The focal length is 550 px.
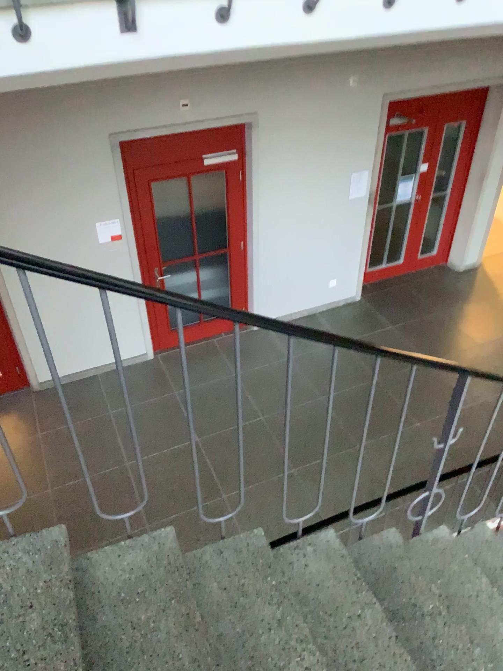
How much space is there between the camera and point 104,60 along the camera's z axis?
158 cm

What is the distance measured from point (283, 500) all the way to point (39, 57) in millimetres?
1724

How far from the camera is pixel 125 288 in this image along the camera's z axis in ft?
3.39

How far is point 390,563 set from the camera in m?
2.12

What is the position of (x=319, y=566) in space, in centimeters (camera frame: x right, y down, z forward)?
(24, 84, 195)

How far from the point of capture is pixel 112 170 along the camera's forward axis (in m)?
4.85

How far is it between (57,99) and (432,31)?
3.35m

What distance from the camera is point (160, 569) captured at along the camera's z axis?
1596 millimetres

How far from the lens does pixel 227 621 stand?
1.58 m

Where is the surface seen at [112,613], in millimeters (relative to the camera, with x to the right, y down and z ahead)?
(-367, 759, 1474)

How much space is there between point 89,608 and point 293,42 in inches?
68.7

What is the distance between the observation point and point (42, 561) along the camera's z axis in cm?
143

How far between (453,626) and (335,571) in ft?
1.50

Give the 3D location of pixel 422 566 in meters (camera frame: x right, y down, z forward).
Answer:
(0.68, 0.94, 2.19)

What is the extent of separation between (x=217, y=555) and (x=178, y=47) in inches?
62.1

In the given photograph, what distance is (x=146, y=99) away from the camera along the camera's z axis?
466cm

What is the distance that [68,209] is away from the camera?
4.86 meters

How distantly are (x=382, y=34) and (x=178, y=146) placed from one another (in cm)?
337
